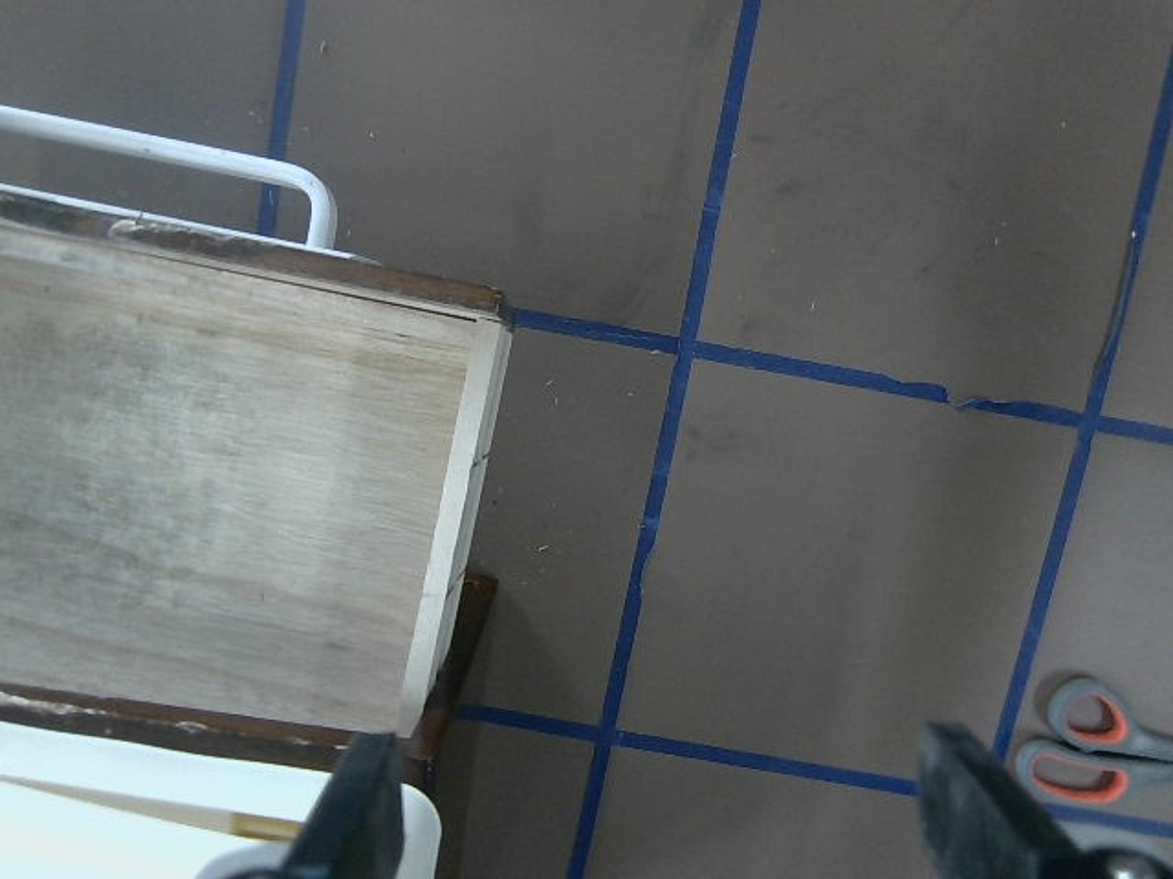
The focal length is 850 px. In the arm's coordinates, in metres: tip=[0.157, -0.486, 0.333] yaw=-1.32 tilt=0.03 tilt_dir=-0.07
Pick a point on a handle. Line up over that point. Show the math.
Handle: at (153, 147)
Spot straight below the gripper: (610, 499)
Offset right in the picture ≈ -0.178 m
Offset up in the picture ≈ 0.162 m
Picture right, in the arm's axes = (cos(yaw), sin(yaw)) = (cos(-1.32), sin(-1.32)) = (0.248, -0.969)
Picture up, in the arm's axes = (-sin(yaw), cos(yaw)) = (0.969, 0.248)
Move = offset right × picture right + offset up × picture up = -0.178 × (0.248, -0.969) + 0.162 × (0.969, 0.248) = (0.113, 0.213) m
Goal = tip + move = (0.157, -0.486) + (0.113, 0.213) = (0.270, -0.273) m
Length of the move = √(0.113² + 0.213²) = 0.241 m
Lined up already (within 0.02 m)? 0.241 ≥ 0.02, so no
